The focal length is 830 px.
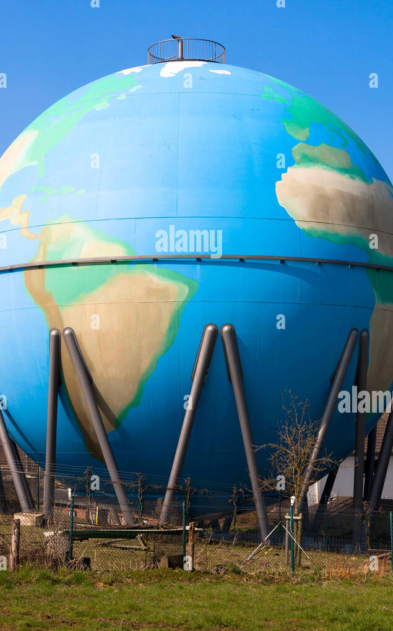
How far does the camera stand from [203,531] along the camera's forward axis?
21263 millimetres

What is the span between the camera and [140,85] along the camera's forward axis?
22816 mm

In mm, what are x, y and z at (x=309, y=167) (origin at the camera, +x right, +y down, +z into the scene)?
(2911, -3829, 21306)

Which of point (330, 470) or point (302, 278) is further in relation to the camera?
point (330, 470)

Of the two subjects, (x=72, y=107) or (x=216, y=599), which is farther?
(x=72, y=107)

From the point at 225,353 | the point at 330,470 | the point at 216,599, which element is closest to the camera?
the point at 216,599

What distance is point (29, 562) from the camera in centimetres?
1523

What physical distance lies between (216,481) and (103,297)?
5.54 meters

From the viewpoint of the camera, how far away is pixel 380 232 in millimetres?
22443

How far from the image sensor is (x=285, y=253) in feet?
66.9

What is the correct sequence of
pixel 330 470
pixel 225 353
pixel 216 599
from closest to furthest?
1. pixel 216 599
2. pixel 225 353
3. pixel 330 470

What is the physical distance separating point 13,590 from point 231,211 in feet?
33.9

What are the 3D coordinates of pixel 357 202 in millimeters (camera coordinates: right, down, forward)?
(4255, -2987, 21865)

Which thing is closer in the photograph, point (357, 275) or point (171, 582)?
point (171, 582)

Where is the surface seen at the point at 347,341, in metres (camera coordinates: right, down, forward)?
(3.90, 0.66, 21.56)

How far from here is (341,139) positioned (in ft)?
75.0

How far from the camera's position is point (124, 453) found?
21.3 meters

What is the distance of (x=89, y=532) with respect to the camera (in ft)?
58.0

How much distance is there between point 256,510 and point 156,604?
26.9ft

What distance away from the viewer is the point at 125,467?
2144 centimetres

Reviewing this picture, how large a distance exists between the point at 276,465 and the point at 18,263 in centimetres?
846

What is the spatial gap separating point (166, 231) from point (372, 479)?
10.4 m

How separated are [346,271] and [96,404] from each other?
7.19m
